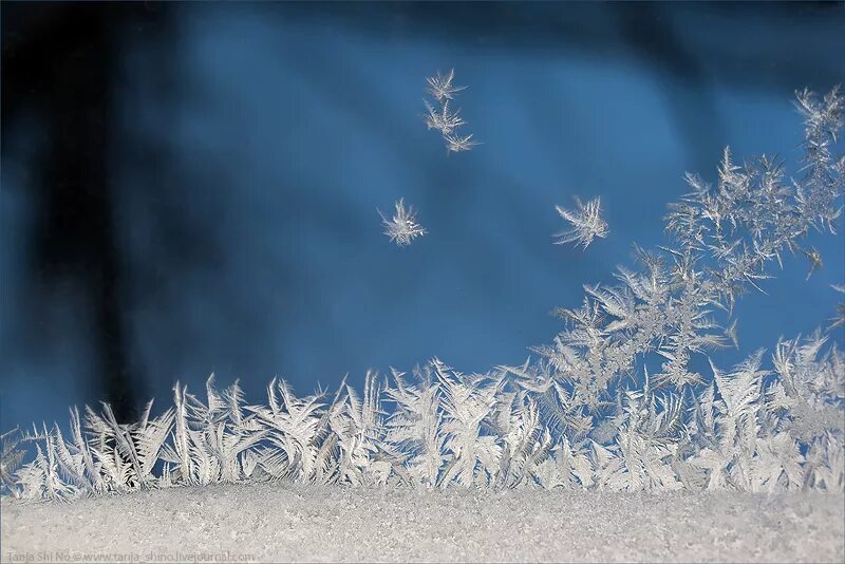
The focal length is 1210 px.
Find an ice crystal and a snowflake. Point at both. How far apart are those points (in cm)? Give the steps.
Ice crystal: at (446, 113), depth ≈ 17.1 cm
Snowflake: at (582, 223), depth ≈ 17.0 cm
Gap across the image ≈ 2.5 cm
Depth gap = 17.1 − 17.0 = 0.1 cm
Straight-line distance = √(gap across the image² + depth gap²) = √(2.5² + 0.1²) = 2.5 cm
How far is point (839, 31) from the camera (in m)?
0.172
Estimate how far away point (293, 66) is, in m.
0.173
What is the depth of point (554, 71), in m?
0.174
